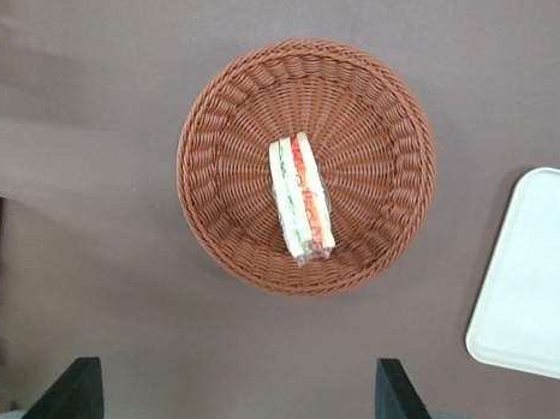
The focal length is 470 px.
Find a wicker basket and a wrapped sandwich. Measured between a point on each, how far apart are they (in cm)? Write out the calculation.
Wicker basket: pixel (381, 150), depth ≈ 55.9 cm
Wrapped sandwich: pixel (301, 197), depth ≈ 49.8 cm
Difference across the image ≈ 11.6 cm
Depth difference = 55.9 - 49.8 = 6.1 cm
Total distance = √(difference across the image² + depth difference²) = √(11.6² + 6.1²) = 13.1 cm
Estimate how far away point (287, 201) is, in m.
0.50
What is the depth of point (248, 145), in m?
0.57
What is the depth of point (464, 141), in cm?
56.5
